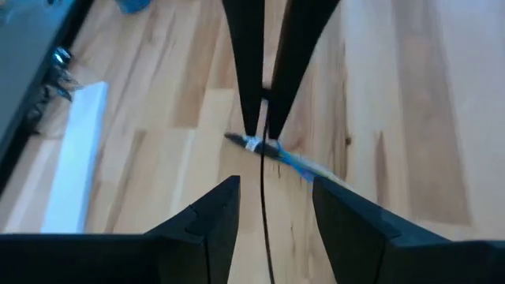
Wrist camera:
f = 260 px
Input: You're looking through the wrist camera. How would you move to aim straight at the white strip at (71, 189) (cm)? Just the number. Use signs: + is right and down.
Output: [-23.2, 9.9]
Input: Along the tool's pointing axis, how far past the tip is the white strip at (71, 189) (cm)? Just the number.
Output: 17.1
